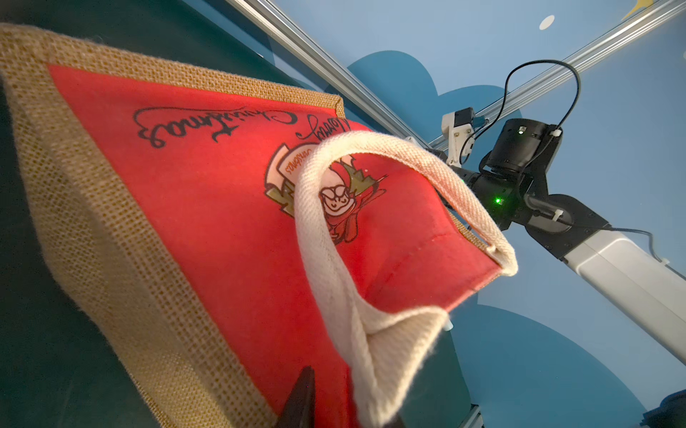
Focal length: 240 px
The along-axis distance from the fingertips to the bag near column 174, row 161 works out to 0.06 m.
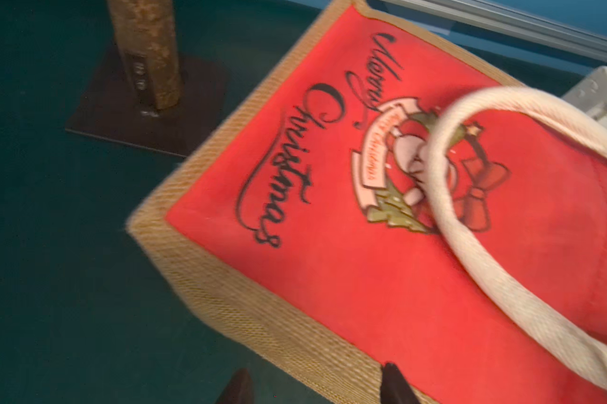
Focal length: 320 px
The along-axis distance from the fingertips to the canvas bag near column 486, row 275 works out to 0.07 m.
